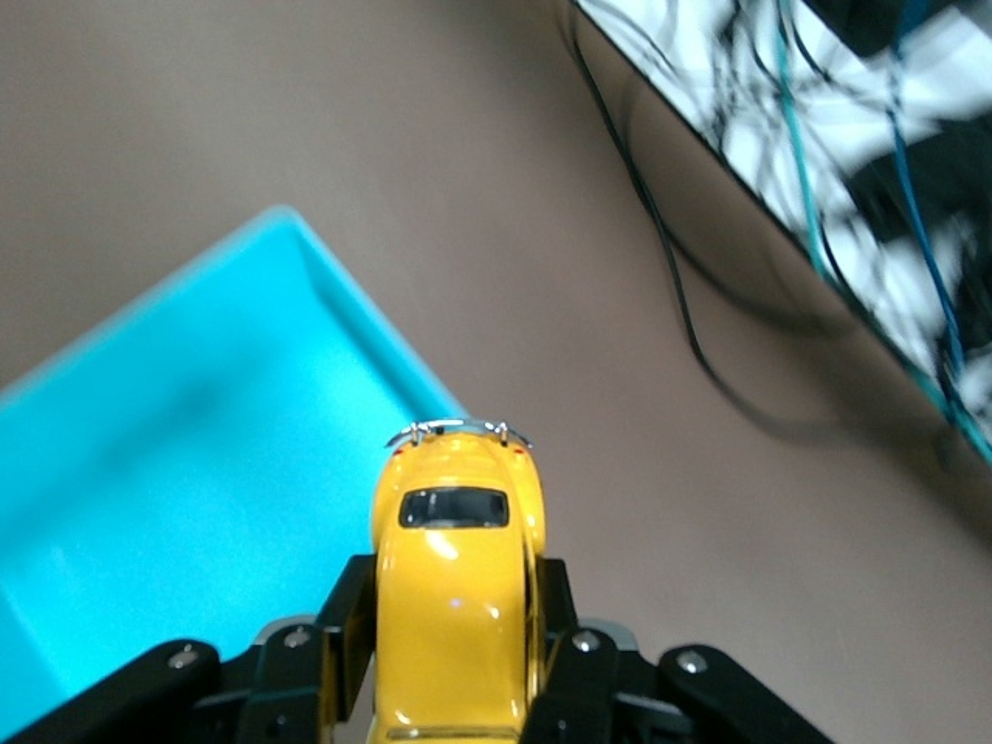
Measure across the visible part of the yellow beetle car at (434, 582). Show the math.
Physical size: about 3.7 cm
Edge pixels: (375, 581), (538, 584)
Apparent size = sqrt((538 - 375)^2 + (584 - 581)^2) = 163 px
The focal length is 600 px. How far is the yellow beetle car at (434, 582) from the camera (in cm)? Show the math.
Distance from the camera = focal length * physical size / apparent size = 600 * 3.7 / 163 = 13.6 cm
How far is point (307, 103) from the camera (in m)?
0.507
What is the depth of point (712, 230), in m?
0.493
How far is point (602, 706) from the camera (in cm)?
9.3
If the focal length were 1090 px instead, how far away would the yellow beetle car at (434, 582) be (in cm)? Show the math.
Distance from the camera = focal length * physical size / apparent size = 1090 * 3.7 / 163 = 24.7 cm
